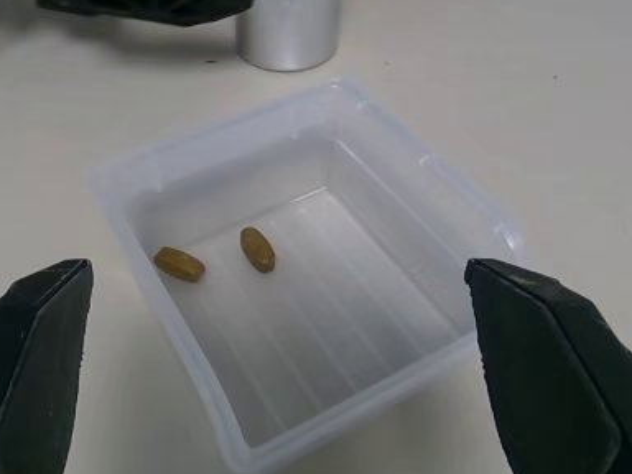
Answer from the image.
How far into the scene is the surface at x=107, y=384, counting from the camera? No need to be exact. The camera is 8 in from the surface at x=107, y=384.
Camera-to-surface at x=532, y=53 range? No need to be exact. Maybe 13 in.
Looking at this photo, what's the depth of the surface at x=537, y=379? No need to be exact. Its depth is about 4 in.
